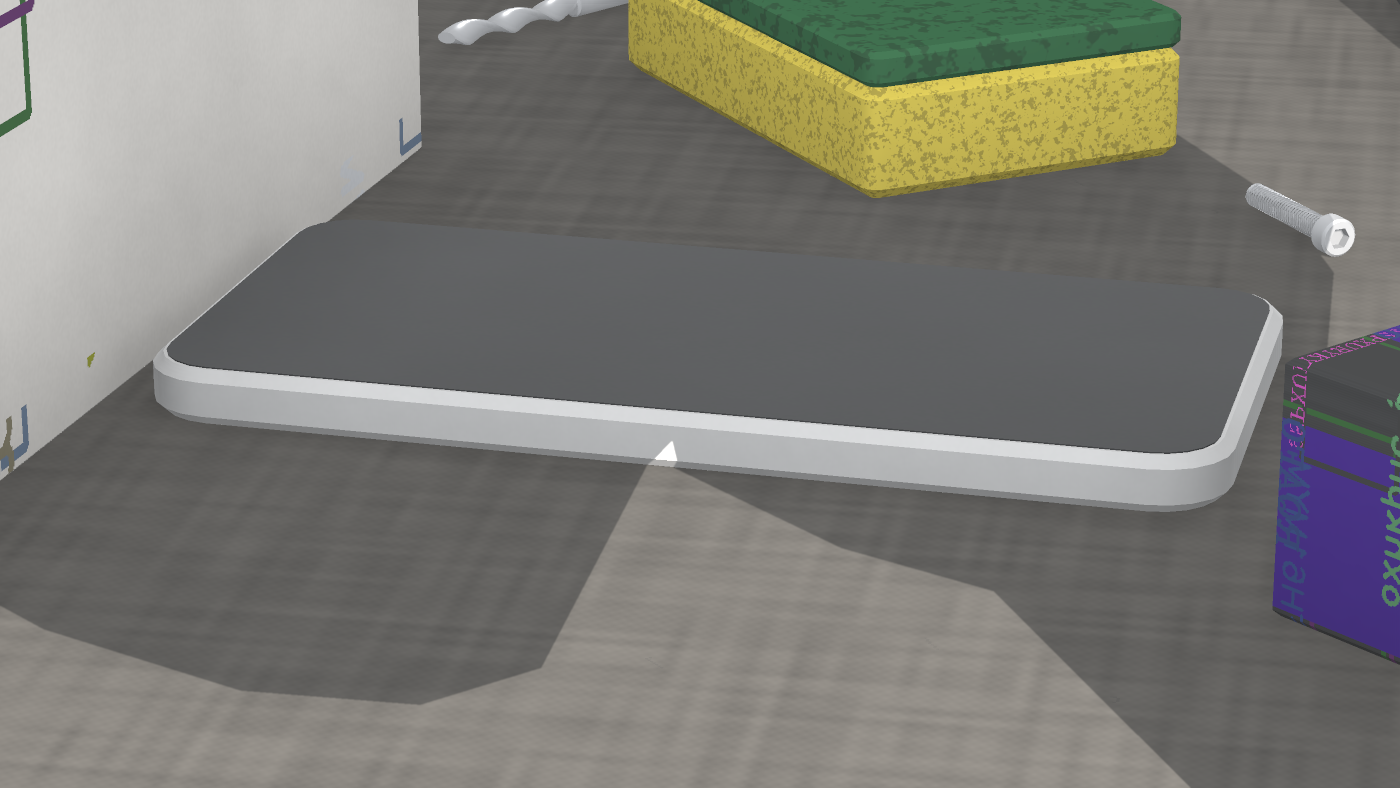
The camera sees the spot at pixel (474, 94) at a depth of 71.6 cm.
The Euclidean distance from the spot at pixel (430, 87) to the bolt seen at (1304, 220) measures 17.1 cm.
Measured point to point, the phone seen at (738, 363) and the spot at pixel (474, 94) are 17.3 cm apart.
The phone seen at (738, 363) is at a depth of 55.7 cm.
